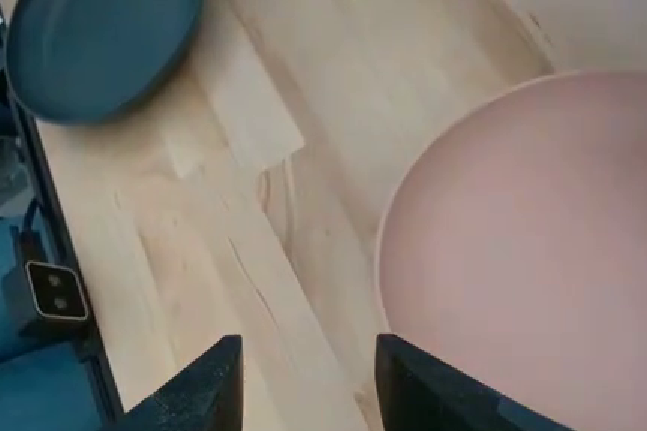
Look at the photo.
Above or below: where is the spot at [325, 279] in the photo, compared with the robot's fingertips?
above
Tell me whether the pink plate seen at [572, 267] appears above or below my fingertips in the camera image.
above
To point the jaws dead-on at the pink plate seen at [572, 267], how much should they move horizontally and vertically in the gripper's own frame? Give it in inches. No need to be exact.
right: 6 inches, down: 1 inch
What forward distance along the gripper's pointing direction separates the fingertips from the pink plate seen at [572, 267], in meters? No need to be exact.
0.13 meters
